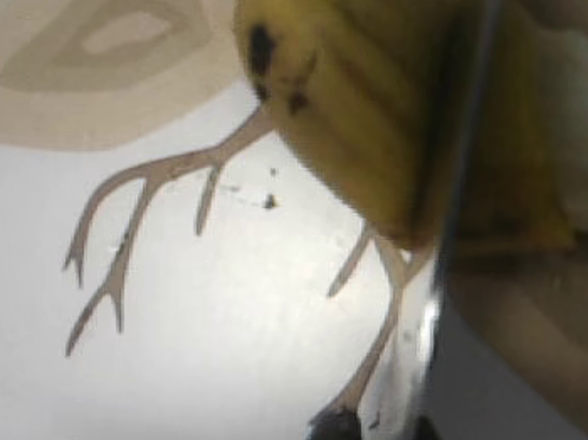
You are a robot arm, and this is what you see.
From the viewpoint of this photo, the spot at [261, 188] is 0.134 m away.
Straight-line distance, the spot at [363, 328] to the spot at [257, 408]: 0.023 m.
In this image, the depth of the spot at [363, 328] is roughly 0.131 m.
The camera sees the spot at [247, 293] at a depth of 0.135 m.
